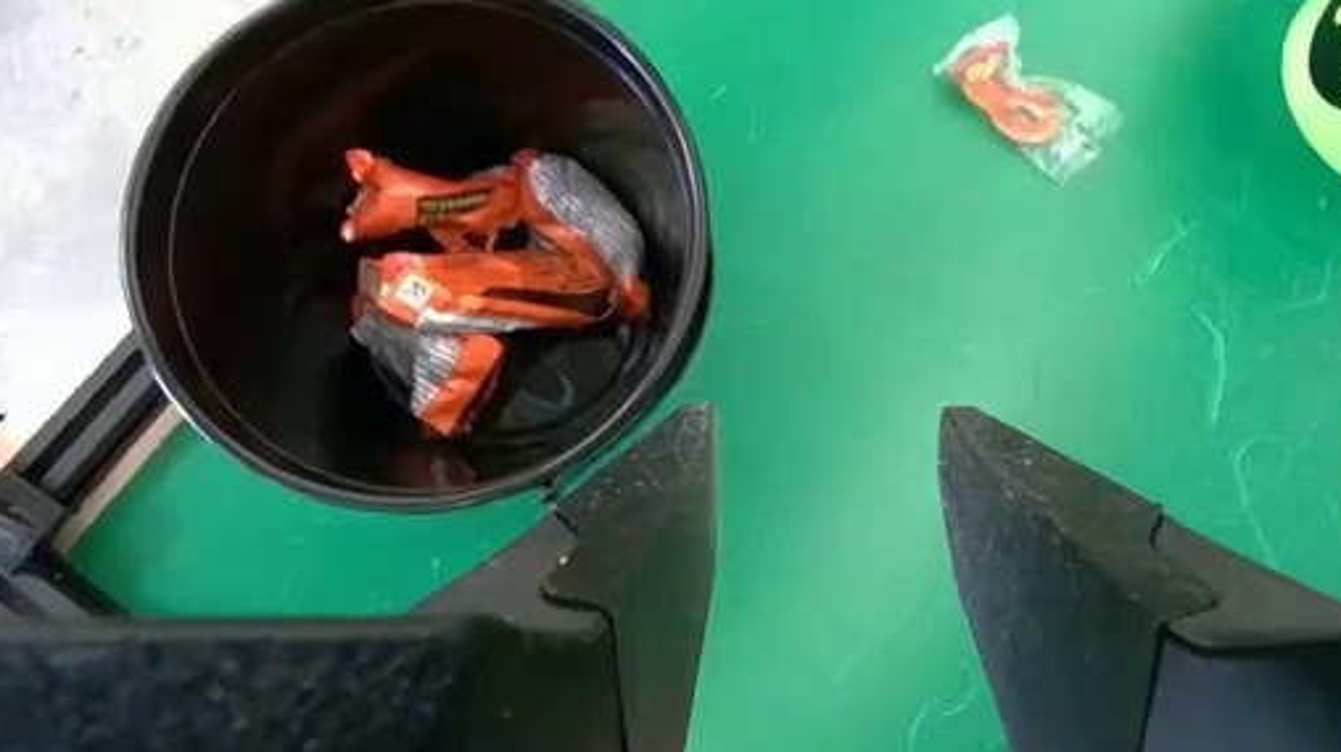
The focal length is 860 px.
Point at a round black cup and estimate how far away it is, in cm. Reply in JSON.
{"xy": [439, 64], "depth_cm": 27.0}
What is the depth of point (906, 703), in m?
0.314
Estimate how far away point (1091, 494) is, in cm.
7.9
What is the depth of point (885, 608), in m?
0.320
